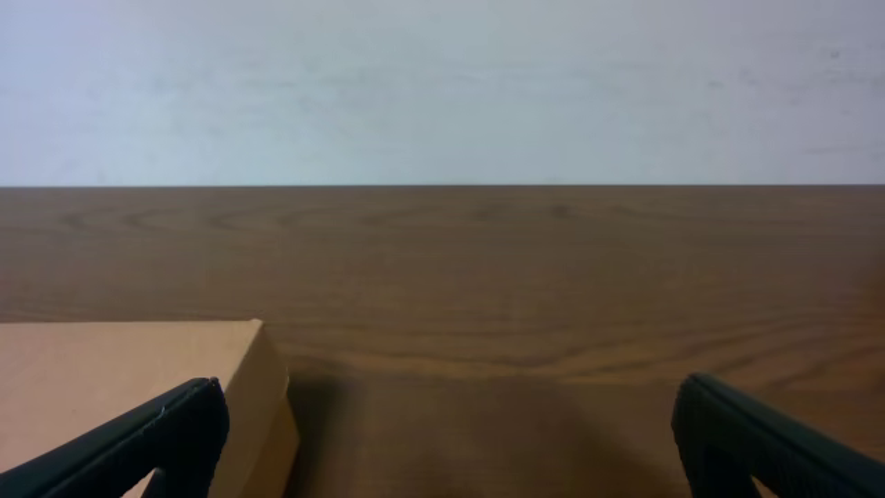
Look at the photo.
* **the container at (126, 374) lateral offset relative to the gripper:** left by 13.9 cm
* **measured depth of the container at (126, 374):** 19.7 cm
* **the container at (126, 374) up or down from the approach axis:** down
